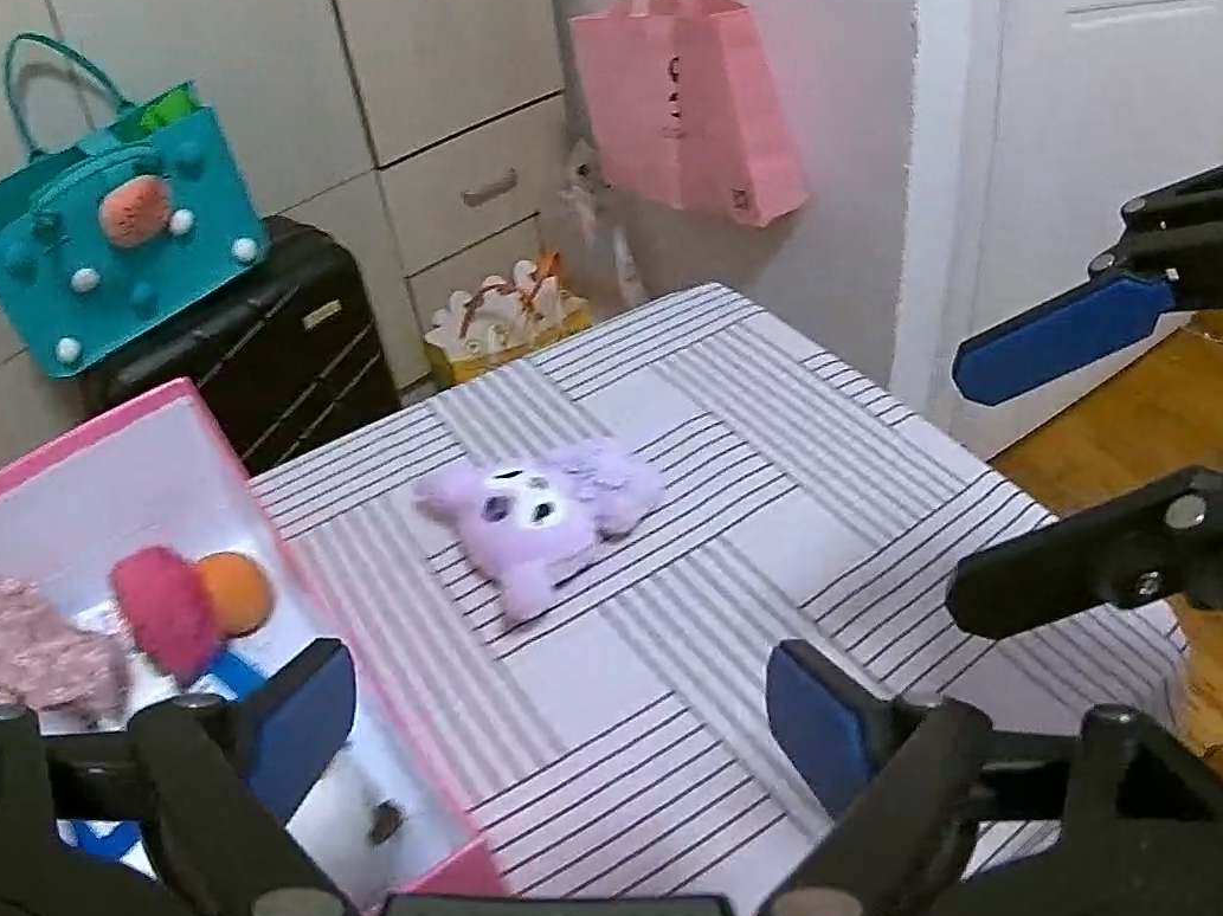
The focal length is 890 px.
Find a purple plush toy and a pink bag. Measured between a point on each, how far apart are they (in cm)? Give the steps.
Purple plush toy: pixel (530, 527), depth ≈ 39.5 cm
Pink bag: pixel (675, 78), depth ≈ 95.6 cm
Gap in the image plane ≈ 48.9 cm
Depth gap = 95.6 − 39.5 = 56.1 cm
Straight-line distance = √(gap in the image plane² + depth gap²) = √(48.9² + 56.1²) = 74.4 cm
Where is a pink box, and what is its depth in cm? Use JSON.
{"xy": [149, 473], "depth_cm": 40.1}
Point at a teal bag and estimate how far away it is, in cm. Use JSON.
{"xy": [77, 292], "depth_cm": 80.6}
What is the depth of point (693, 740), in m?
0.339
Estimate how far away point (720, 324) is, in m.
0.552
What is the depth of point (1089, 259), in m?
1.103
